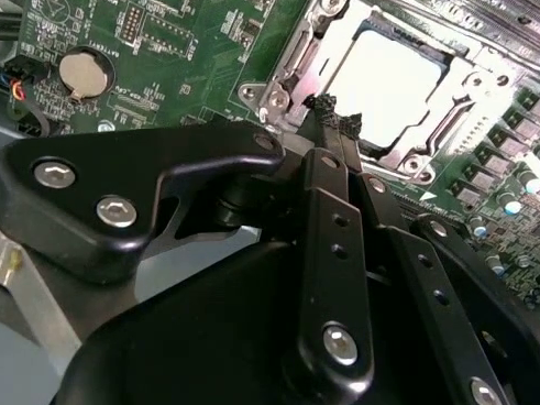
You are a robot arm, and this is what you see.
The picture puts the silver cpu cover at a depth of 173 millimetres.
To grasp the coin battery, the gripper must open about 23 millimetres.
